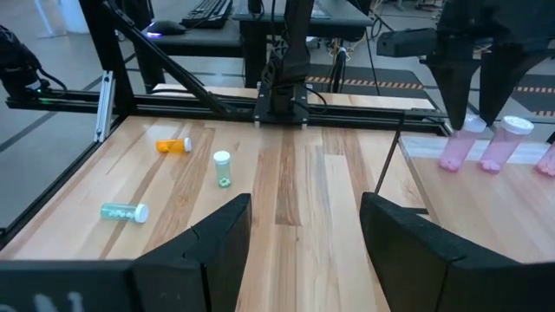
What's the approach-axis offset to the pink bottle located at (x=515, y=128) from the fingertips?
0.175 meters
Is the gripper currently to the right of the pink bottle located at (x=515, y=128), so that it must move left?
no
